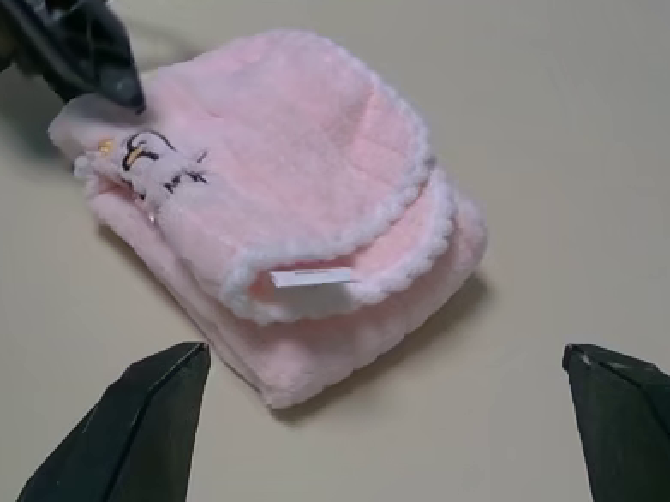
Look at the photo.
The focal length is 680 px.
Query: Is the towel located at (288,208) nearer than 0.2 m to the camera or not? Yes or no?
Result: no
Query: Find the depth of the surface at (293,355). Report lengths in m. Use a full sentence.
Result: The surface at (293,355) is at a depth of 0.226 m.
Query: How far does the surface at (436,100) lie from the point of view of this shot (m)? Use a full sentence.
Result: The camera's distance to the surface at (436,100) comes out to 0.405 m.
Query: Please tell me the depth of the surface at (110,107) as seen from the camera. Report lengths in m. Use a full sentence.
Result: In camera coordinates, the surface at (110,107) has a depth of 0.292 m.
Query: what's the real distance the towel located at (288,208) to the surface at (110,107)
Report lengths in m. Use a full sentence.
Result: The towel located at (288,208) and the surface at (110,107) sit about 0.102 m from each other.
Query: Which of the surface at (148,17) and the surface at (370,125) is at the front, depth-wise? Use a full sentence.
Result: Of the surface at (148,17) and the surface at (370,125), the shallower in depth is the surface at (370,125).
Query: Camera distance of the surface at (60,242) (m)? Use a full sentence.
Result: The camera is separated from the surface at (60,242) by 0.268 m.
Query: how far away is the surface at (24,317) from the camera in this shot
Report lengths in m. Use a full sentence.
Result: The camera sees the surface at (24,317) at a depth of 0.235 m.
